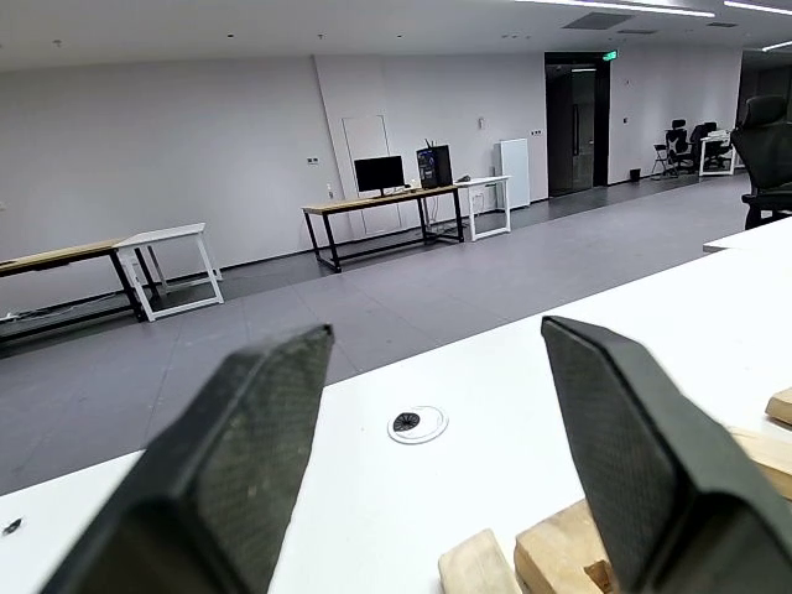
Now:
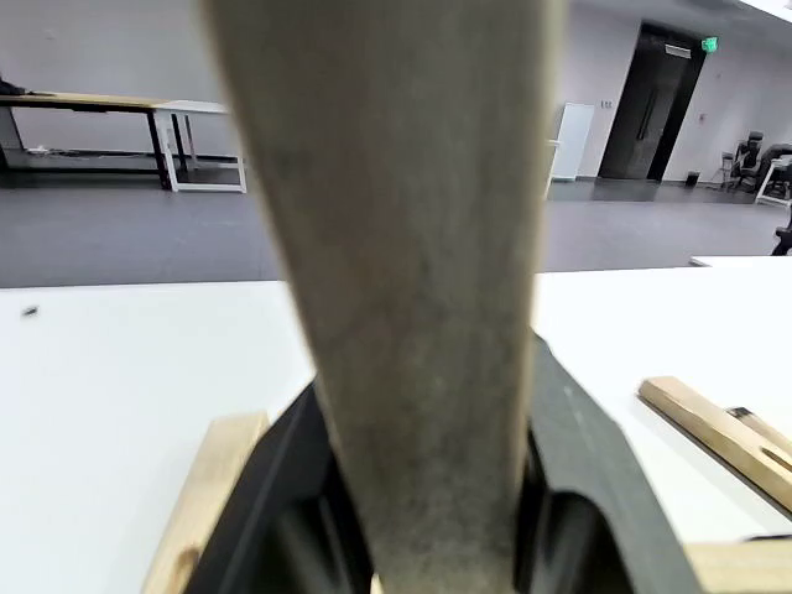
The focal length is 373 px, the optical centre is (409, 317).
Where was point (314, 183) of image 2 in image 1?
moved
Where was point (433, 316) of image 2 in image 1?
moved
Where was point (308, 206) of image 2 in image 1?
moved
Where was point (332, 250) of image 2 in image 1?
moved
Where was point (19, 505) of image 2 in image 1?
out of view
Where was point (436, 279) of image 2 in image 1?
moved
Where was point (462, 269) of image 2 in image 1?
out of view
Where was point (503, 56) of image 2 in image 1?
out of view
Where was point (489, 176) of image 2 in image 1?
moved
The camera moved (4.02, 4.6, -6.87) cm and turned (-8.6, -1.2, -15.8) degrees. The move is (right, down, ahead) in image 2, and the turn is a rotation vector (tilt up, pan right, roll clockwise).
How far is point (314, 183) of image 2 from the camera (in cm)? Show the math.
Same point in image 1: it moved, so can't triangulate
Depth ~ 4.2 cm
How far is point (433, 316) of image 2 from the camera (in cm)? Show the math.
Same point in image 1: it moved, so can't triangulate
Depth ~ 4.9 cm
